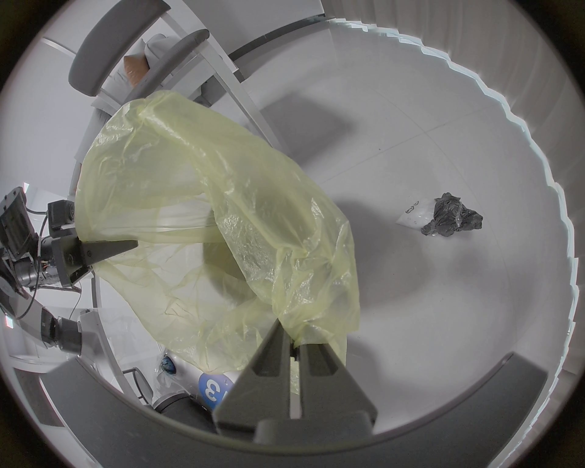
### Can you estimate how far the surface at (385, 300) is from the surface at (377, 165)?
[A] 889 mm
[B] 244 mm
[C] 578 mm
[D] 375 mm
[D]

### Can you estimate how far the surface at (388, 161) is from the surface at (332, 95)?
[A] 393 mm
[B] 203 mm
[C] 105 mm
[A]

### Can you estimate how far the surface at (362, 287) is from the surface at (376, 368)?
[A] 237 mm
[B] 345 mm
[A]

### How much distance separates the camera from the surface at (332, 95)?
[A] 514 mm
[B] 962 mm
[A]

